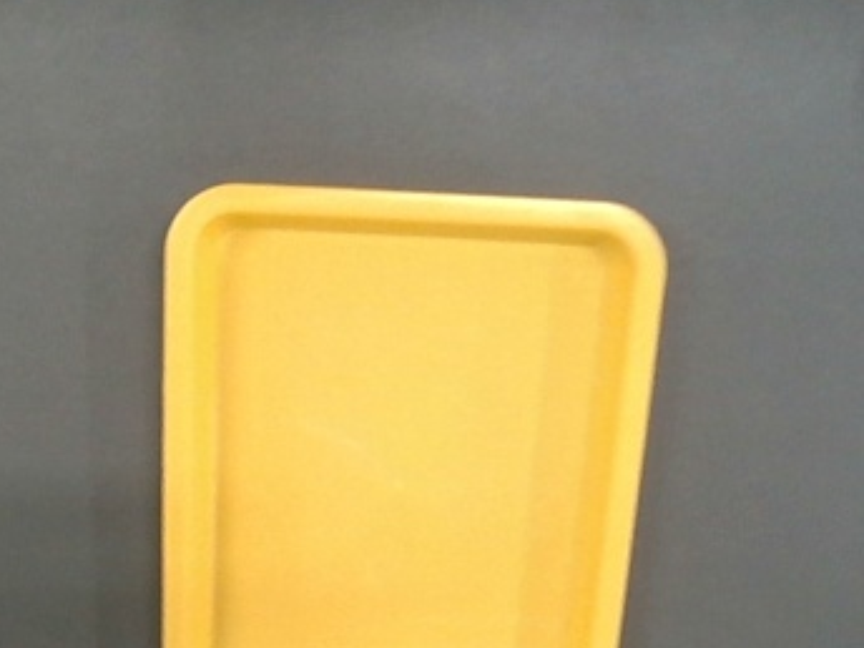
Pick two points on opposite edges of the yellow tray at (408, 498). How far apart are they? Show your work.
Real size ≈ 26.6 cm
Edge pixels: (163, 464), (639, 490)
Size in pixels = √((639 - 163)² + (490 - 464)²) = 477 px
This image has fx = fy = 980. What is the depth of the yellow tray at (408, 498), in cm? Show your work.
Depth = focal length · real size / size in pixels = 980 · 26.6 / 477 = 54.6 cm
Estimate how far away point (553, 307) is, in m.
0.542
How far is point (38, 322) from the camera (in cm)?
55.8
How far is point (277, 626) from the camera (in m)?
0.595
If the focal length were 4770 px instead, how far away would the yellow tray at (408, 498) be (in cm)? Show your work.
Depth = focal length · real size / size in pixels = 4770 · 26.6 / 477 = 266.0 cm
